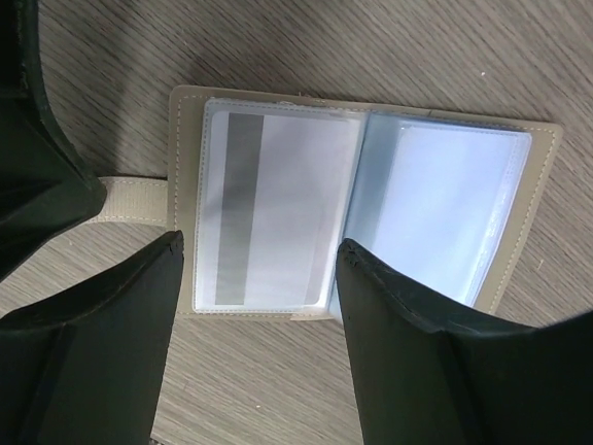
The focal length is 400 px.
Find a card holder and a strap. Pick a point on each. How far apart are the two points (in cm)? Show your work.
Card holder: at (278, 176), depth ~ 16.0 cm
Strap: at (136, 200), depth ~ 17.3 cm
Offset across the image ~ 6.1 cm
Depth offset = 17.3 - 16.0 = 1.3 cm
Distance = sqrt(offset across the image**2 + depth offset**2) = sqrt(6.1**2 + 1.3**2) = 6.2 cm
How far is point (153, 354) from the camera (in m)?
0.112
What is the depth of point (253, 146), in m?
0.155
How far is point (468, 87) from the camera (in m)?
0.158
